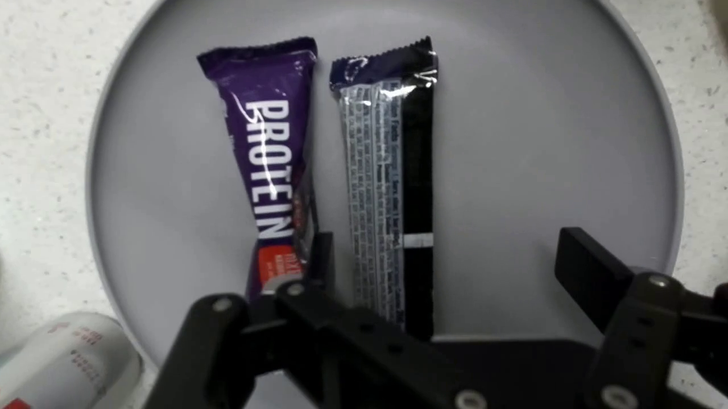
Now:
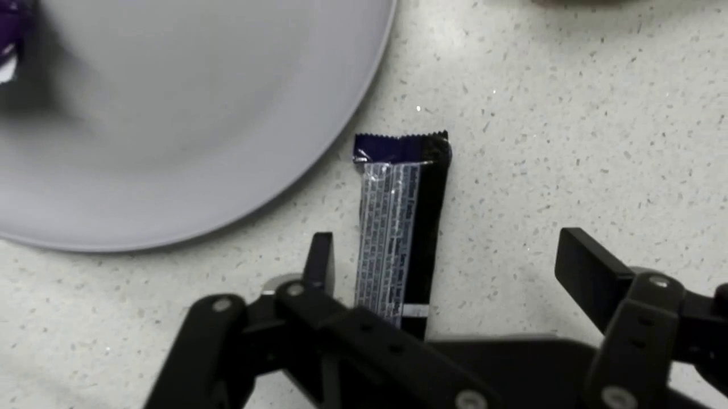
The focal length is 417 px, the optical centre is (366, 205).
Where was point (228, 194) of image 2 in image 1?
out of view
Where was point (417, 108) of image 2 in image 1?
hidden
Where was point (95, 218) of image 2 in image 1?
out of view
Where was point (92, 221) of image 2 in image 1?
out of view
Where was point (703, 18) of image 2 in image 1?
out of view
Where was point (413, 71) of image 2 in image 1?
hidden
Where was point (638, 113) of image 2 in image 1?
out of view
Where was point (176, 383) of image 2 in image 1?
on the gripper
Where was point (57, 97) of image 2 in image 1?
hidden
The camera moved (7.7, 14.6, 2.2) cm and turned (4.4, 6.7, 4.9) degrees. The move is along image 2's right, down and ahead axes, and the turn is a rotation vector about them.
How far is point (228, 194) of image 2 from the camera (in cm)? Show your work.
In image 1: out of view, so can't triangulate
Depth ≈ 18.6 cm
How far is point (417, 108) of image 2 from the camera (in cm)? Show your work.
In image 1: hidden, so can't triangulate
Depth ≈ 19.7 cm
